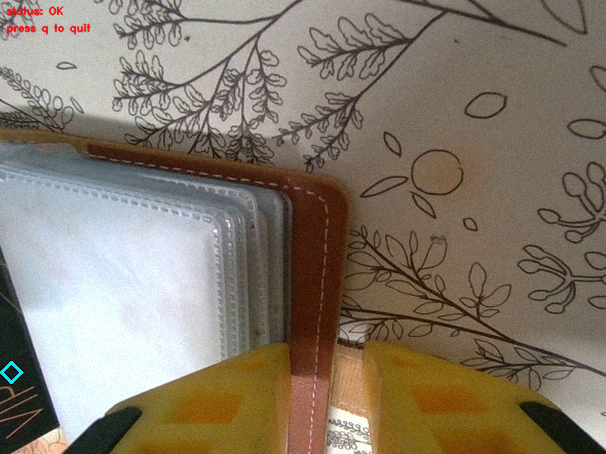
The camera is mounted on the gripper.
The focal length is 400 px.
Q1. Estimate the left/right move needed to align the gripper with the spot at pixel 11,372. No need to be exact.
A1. left 9 centimeters

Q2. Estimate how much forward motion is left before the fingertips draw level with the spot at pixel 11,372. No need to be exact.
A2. 1 centimeter

